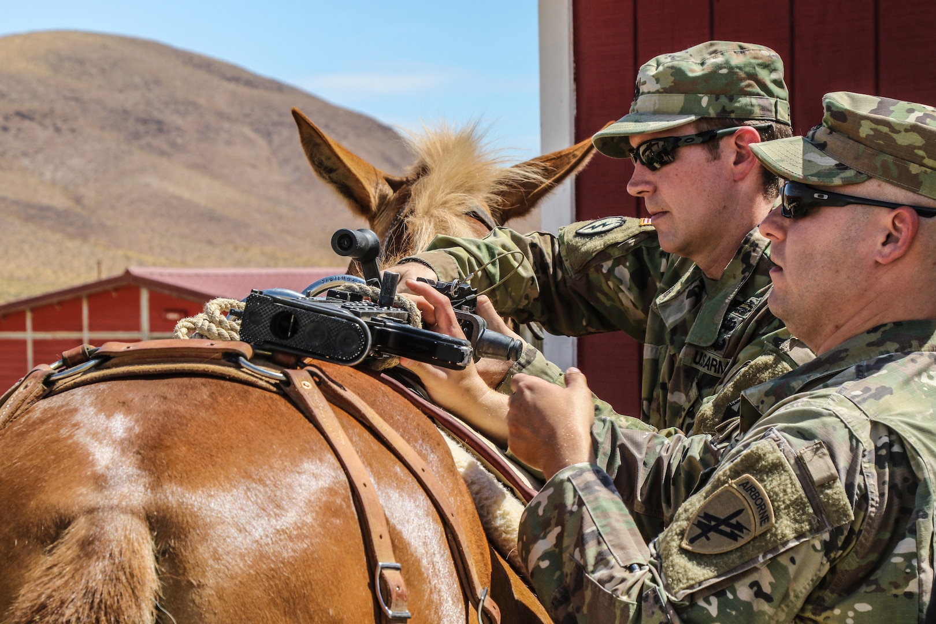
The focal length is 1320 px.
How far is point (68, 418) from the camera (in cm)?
137.6
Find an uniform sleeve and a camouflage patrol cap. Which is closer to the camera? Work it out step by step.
Uniform sleeve: at (561, 275), depth ≈ 229.9 cm
Camouflage patrol cap: at (700, 92), depth ≈ 197.9 cm
Depths: 197.9 < 229.9
Closer to the camera: camouflage patrol cap
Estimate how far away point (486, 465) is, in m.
1.666
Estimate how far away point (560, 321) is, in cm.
234.4
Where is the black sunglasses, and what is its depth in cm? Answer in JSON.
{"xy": [669, 144], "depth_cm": 200.2}
